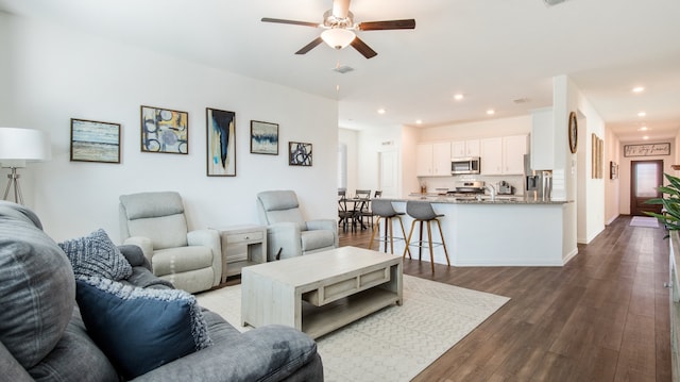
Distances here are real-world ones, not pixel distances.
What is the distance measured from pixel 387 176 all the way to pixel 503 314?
6.06 meters

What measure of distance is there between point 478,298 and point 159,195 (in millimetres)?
3444

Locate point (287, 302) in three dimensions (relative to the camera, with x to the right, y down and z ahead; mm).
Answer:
(-342, 726, 2205)

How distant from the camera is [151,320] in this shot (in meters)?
0.92

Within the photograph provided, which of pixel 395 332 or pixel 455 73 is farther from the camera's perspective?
pixel 455 73

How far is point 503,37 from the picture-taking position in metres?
3.41

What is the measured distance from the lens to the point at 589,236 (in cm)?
630

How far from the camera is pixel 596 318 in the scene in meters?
2.74

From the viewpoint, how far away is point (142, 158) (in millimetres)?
3762

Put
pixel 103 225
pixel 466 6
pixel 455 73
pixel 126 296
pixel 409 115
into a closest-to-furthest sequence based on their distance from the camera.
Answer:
pixel 126 296
pixel 466 6
pixel 103 225
pixel 455 73
pixel 409 115

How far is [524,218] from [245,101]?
4.09m

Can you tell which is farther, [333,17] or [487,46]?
[487,46]

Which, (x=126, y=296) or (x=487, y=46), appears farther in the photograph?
(x=487, y=46)

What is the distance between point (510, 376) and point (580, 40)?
3.34 meters

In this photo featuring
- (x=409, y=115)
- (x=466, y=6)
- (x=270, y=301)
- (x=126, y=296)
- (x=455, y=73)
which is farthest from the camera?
(x=409, y=115)

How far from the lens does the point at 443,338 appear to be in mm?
2395

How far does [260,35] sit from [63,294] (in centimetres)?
317

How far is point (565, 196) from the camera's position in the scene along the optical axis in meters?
4.75

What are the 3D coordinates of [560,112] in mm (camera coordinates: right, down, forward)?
(2979, -1063, 4578)

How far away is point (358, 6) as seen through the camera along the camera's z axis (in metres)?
2.84

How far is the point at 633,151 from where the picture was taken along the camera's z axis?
1126cm

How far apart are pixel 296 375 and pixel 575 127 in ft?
18.3

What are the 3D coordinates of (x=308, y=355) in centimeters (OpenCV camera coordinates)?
(-10, 52, 107)
